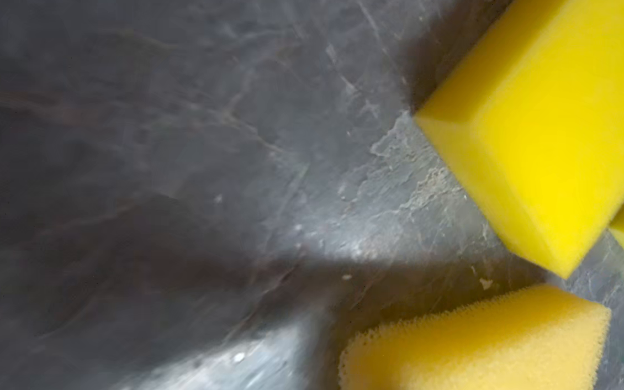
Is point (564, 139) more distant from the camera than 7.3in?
no
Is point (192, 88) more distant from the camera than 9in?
no
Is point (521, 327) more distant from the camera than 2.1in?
yes
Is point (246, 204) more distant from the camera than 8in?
no
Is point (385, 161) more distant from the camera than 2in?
yes
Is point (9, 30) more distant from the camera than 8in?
no
